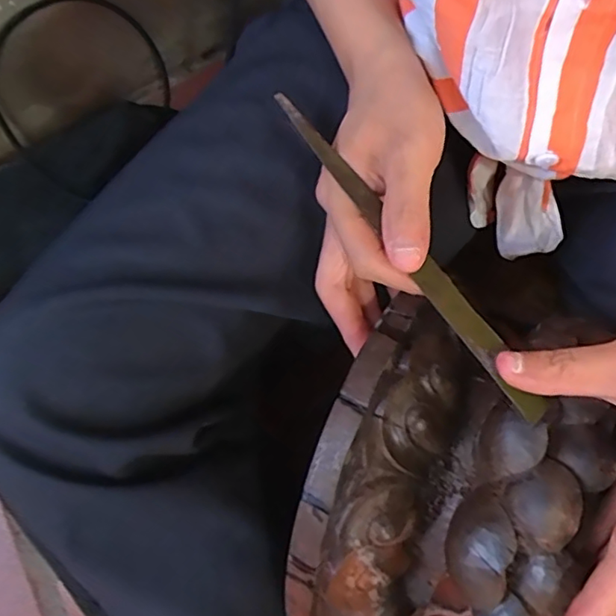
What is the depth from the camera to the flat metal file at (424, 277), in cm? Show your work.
Edges: (280, 93), (543, 417)
True size parallel to the image plane ≈ 19.3 cm
Apparent size = √((543 - 280)² + (417 - 93)²) = 417 px
Focal length ≈ 560 px
Depth = focal length × true size / apparent size = 560 × 19.3 / 417 = 25.9 cm
